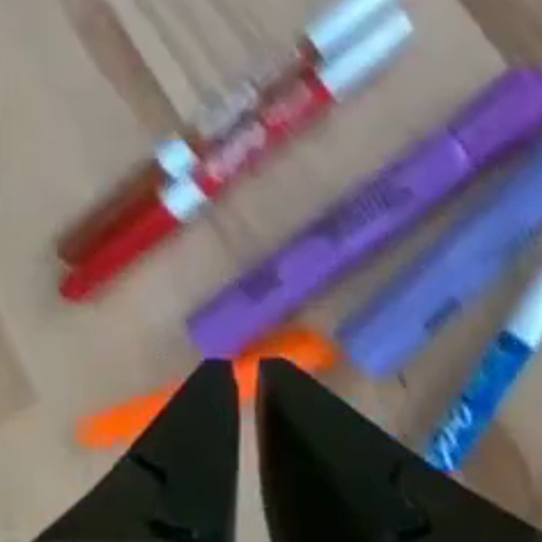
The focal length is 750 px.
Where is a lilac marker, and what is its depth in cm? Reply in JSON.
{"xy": [506, 113], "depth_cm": 19.5}
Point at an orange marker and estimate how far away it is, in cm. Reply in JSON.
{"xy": [109, 430], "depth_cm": 24.4}
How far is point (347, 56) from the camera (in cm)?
21.9
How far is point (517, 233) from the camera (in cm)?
19.3
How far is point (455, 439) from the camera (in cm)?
20.0
